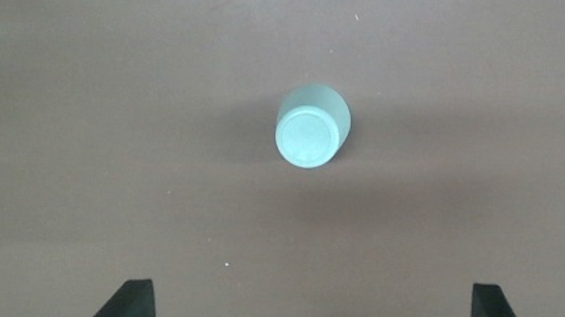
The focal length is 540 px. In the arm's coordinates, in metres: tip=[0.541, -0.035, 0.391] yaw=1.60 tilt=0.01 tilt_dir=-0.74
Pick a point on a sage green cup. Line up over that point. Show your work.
Sage green cup: pixel (312, 127)
Where the gripper would land: (341, 120)
Error right in the image ~ -0.026 m
Error up in the image ~ -0.001 m
Image right, in the arm's axes = (cos(yaw), sin(yaw)) = (cos(1.60), sin(1.60)) = (-0.029, 1.000)
Image up, in the arm's axes = (-sin(yaw), cos(yaw)) = (-1.000, -0.029)
Move = error right * image right + error up * image up = -0.026 * (-0.029, 1.000) + (-0.001) * (-1.000, -0.029) = (0.002, -0.026) m
Target = tip + move = (0.541, -0.035) + (0.002, -0.026) = (0.543, -0.061) m
Distance to move = sqrt(0.002**2 + (-0.026)**2) = 0.026 m
Lined up before the move (within 0.02 m)? 0.026 >= 0.02, so no
